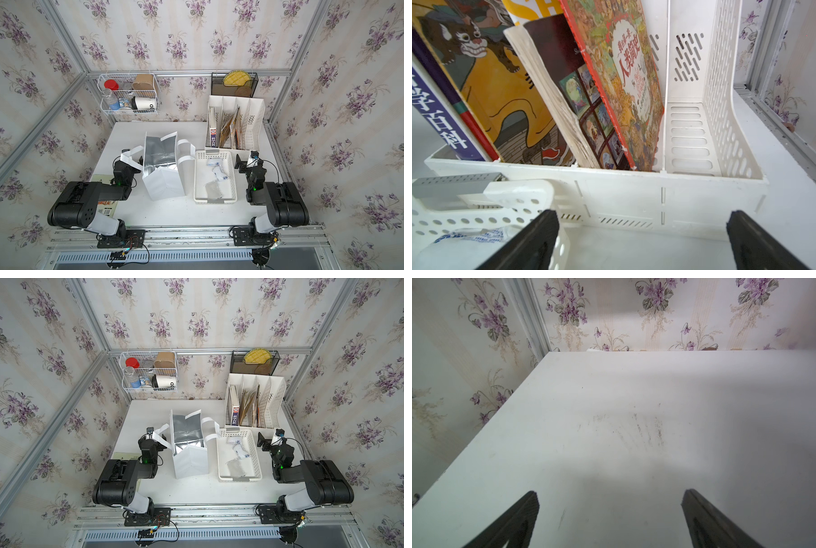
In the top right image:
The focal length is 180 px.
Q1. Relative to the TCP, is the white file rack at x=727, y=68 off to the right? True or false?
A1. True

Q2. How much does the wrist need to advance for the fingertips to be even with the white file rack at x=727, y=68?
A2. 0.187 m

